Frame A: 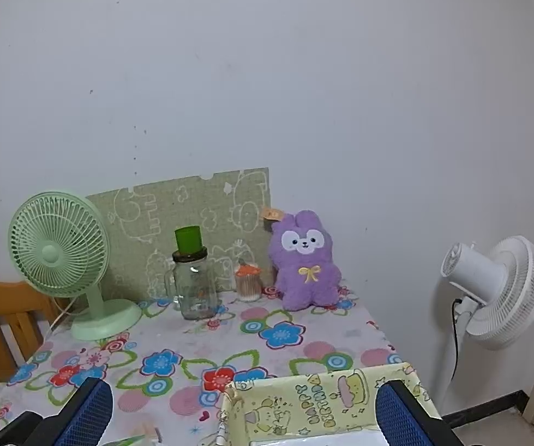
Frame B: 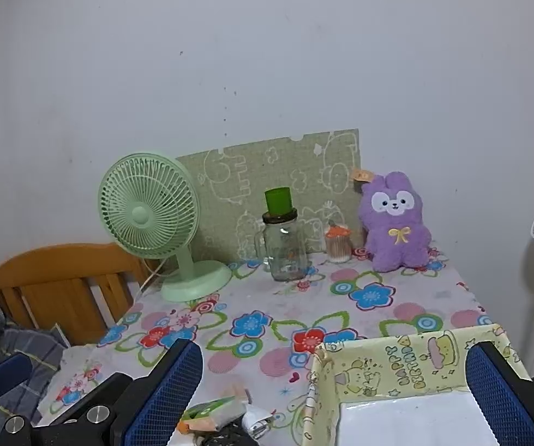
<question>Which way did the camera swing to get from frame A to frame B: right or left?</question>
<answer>left</answer>
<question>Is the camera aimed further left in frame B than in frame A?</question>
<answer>yes</answer>
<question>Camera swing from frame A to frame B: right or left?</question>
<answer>left</answer>
